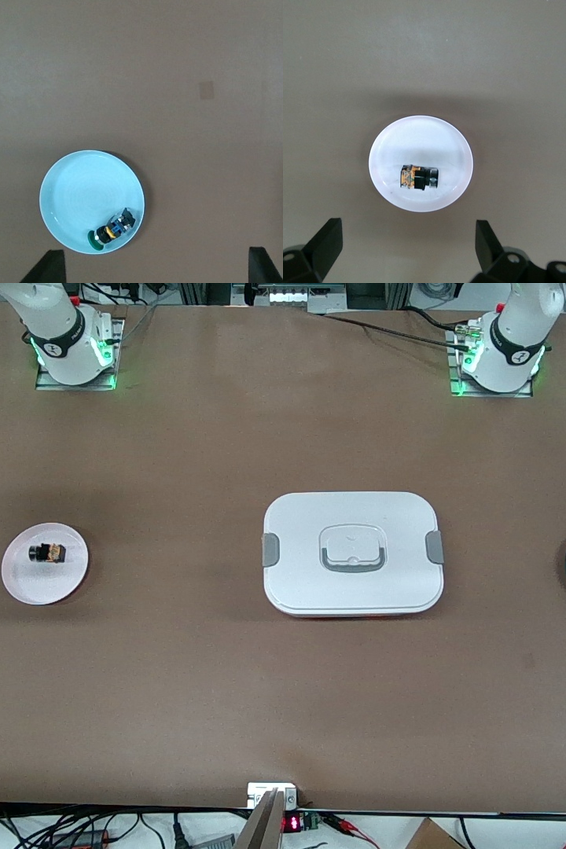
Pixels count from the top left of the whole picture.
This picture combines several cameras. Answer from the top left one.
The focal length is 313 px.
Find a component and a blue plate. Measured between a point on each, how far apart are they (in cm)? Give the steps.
Component: at (113, 230), depth ≈ 51.7 cm
Blue plate: at (92, 200), depth ≈ 55.2 cm
Difference across the image ≈ 6.0 cm
Depth difference = 55.2 − 51.7 = 3.5 cm
Straight-line distance = √(difference across the image² + depth difference²) = √(6.0² + 3.5²) = 6.9 cm
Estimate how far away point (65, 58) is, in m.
0.535
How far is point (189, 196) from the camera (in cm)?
54.5
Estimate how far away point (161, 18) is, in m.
0.520
